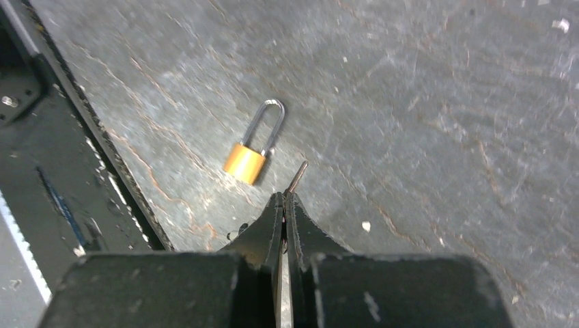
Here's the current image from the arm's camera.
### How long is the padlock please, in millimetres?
Estimated 75 millimeters.

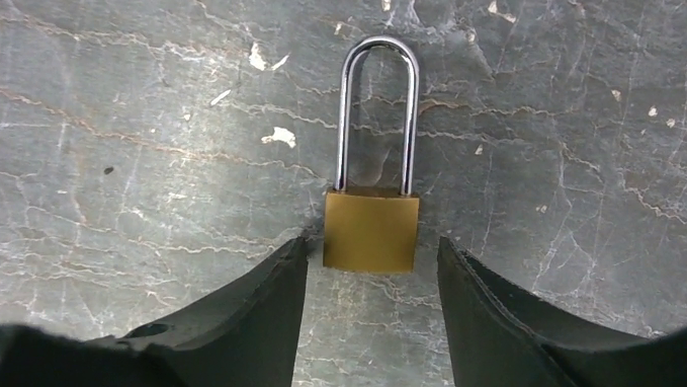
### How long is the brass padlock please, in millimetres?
Estimated 72 millimeters.

